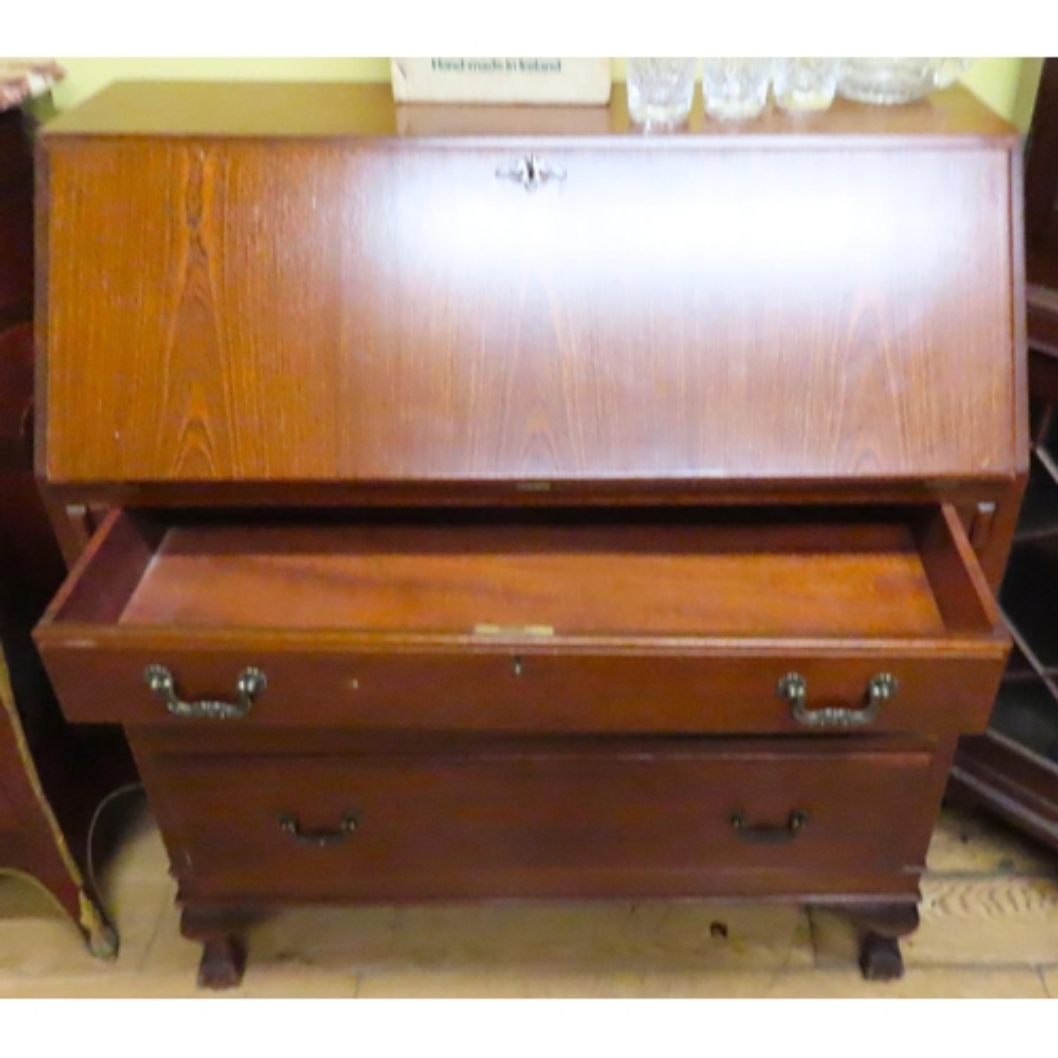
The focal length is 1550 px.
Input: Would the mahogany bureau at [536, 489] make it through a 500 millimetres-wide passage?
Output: Nope
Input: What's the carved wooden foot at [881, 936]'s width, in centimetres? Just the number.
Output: 8.3
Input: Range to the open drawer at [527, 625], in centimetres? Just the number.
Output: 145.4
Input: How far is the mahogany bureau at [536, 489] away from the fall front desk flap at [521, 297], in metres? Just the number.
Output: 0.183
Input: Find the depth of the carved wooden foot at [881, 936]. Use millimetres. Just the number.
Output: 1692
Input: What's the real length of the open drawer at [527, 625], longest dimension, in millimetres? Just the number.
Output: 879
